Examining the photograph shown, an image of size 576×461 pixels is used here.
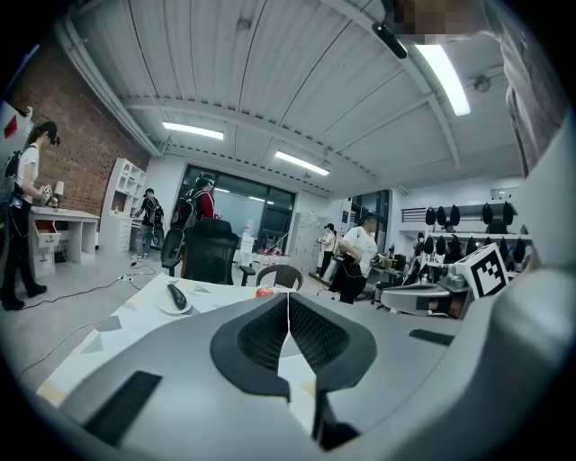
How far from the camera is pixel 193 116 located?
1.825 m

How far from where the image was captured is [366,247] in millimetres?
1641

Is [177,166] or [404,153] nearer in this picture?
[404,153]

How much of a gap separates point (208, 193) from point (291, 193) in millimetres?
3334

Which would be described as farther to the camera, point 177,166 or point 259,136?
point 177,166

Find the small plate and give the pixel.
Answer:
[165, 302]

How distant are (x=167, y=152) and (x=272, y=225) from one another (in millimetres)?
3802

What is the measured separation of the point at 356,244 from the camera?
5.459 feet

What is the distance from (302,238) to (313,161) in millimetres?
2103

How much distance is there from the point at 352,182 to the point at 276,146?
2311 mm

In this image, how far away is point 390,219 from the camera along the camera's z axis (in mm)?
4559

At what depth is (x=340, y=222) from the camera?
16.287ft

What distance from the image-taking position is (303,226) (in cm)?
395.6

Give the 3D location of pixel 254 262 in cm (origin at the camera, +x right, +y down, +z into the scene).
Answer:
(-88.2, 96.2, 361.5)

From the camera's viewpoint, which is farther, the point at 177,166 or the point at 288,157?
the point at 177,166

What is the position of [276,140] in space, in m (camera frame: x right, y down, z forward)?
(-0.196, -1.766, 2.501)

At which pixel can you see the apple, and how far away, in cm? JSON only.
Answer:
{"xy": [262, 292], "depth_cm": 50.2}

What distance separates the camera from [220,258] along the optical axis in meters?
1.213

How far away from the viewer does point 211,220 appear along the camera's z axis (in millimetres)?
1206
